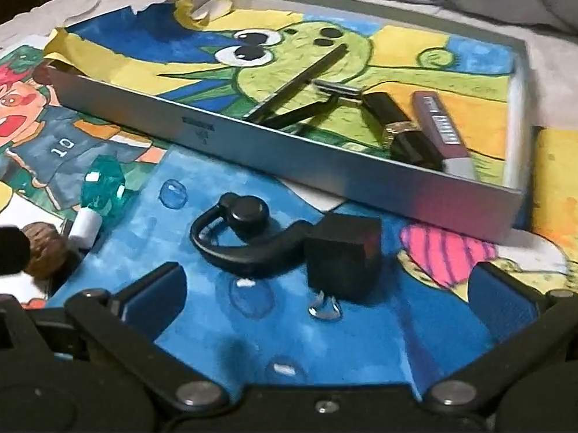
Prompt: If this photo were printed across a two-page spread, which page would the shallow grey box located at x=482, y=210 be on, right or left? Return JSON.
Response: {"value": "right"}

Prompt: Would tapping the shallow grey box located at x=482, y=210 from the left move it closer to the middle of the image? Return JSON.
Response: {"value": "no"}

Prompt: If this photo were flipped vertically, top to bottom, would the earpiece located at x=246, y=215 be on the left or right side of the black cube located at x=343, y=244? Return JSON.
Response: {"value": "left"}

